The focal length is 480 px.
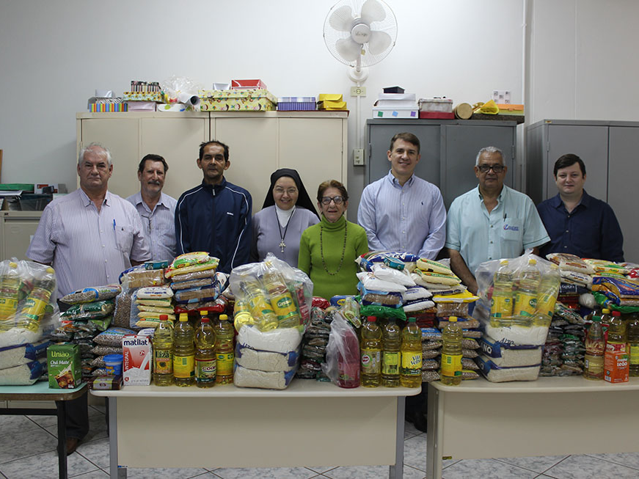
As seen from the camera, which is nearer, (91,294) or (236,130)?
(91,294)

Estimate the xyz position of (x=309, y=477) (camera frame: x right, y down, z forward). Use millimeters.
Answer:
(-50, 1274, 2574)

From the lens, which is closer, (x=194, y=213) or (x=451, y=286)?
(x=451, y=286)

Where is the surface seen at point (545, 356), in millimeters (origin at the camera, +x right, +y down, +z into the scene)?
(927, 478, 1949)

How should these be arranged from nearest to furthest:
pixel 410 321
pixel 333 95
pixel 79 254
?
1. pixel 410 321
2. pixel 79 254
3. pixel 333 95

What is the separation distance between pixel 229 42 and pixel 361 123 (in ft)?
4.68

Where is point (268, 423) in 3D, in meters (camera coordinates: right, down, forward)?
(-0.20, 0.71, 1.85)

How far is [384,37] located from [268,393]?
3.19 meters

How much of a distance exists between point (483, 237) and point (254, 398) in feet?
6.95

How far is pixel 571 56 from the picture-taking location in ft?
14.6

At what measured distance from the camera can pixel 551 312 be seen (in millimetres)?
1860

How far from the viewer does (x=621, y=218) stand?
3952 millimetres

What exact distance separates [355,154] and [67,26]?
9.59 feet

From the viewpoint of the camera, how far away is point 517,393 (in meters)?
1.89

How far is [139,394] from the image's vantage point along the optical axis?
1.75m

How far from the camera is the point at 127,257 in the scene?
10.2 feet

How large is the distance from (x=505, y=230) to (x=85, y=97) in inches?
153

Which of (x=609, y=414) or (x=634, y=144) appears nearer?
(x=609, y=414)

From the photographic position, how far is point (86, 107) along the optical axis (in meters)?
4.56

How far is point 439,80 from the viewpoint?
4423 mm

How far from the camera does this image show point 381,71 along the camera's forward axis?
4419mm

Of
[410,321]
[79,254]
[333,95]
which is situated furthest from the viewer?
[333,95]

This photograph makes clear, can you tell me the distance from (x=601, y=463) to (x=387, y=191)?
2126mm
